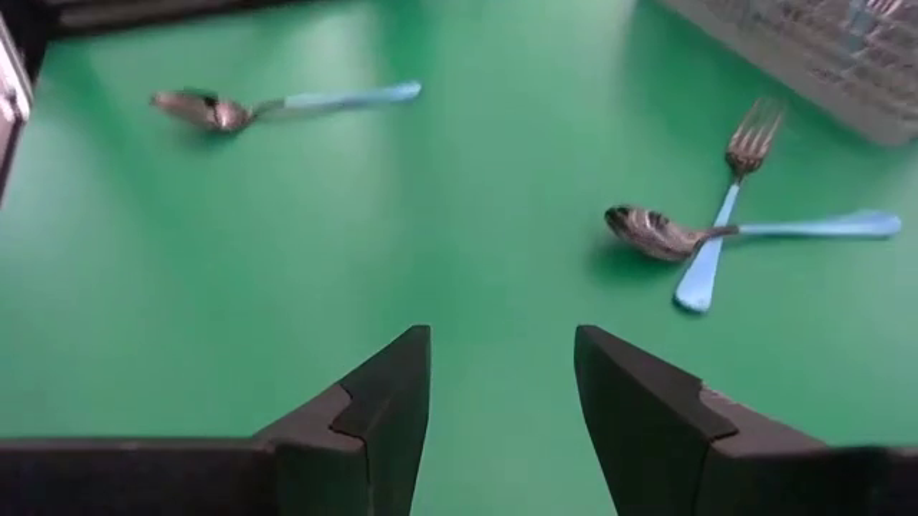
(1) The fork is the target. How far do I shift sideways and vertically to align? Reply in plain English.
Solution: Correction is 8.1 in to the right and 0.7 in up.
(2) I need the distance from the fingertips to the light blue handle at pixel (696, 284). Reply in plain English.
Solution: The fingertips are 8.0 in from the light blue handle at pixel (696, 284).
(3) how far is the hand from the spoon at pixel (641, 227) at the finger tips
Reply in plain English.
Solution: About 7.3 in.
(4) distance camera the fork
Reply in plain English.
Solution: Looks like 13.5 in.
